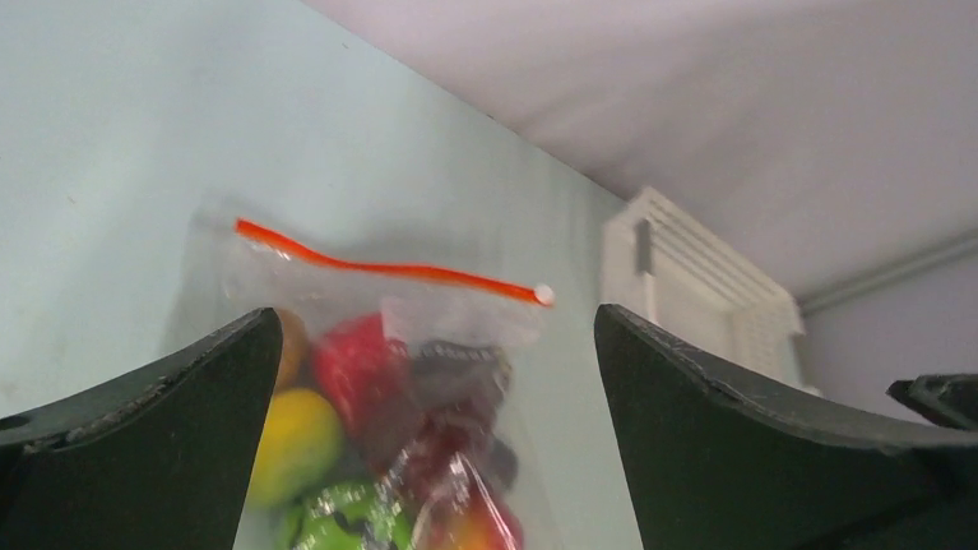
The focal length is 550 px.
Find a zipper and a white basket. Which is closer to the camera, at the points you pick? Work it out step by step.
Zipper: pixel (537, 295), depth ≈ 46.5 cm
White basket: pixel (678, 276), depth ≈ 74.5 cm
Comparison: 46.5 < 74.5
Answer: zipper
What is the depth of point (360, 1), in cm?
59.5
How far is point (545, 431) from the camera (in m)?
0.497
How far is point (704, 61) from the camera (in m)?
0.612
